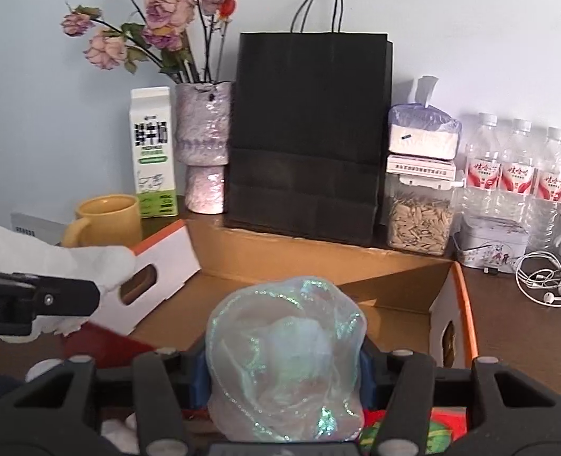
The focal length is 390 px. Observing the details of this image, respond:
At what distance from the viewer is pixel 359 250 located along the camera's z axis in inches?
16.41

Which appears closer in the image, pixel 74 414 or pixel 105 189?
pixel 74 414

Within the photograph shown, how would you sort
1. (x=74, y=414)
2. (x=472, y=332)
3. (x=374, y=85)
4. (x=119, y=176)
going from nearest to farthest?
(x=74, y=414) < (x=472, y=332) < (x=374, y=85) < (x=119, y=176)

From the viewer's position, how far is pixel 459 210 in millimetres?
584

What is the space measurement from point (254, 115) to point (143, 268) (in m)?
0.338

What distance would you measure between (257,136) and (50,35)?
0.767 metres

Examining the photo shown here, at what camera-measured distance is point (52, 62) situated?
0.896m

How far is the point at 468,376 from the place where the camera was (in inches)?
3.41

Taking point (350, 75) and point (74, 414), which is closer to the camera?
point (74, 414)

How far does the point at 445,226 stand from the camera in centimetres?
55.5

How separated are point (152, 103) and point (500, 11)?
618 mm

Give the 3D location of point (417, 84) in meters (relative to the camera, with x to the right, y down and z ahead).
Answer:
(0.230, -0.244, 0.607)

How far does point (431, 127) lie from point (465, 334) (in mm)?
331

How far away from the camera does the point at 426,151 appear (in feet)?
1.702

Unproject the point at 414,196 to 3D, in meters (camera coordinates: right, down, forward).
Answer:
(0.199, -0.048, 0.562)

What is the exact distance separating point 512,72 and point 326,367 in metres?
0.642

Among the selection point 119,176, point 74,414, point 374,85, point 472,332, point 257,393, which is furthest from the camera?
point 119,176

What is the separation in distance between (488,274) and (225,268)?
0.373m

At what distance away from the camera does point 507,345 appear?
35.7 cm

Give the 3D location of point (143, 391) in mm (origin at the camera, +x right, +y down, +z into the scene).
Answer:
(-29, 34, 73)

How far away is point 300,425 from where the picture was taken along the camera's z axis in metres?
0.105

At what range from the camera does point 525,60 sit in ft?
1.709

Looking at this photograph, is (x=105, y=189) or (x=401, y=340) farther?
(x=105, y=189)
